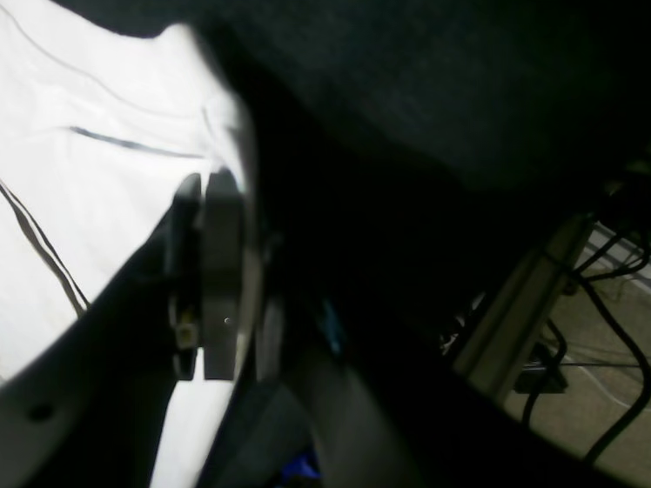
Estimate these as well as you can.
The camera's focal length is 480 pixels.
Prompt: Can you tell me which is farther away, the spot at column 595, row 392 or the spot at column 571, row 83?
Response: spot at column 595, row 392

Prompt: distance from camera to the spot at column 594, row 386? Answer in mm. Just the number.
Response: 932

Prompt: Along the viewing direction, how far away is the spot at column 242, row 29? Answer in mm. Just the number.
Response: 105

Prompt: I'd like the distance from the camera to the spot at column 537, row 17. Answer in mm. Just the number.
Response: 80

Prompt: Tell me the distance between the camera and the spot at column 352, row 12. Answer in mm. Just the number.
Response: 91

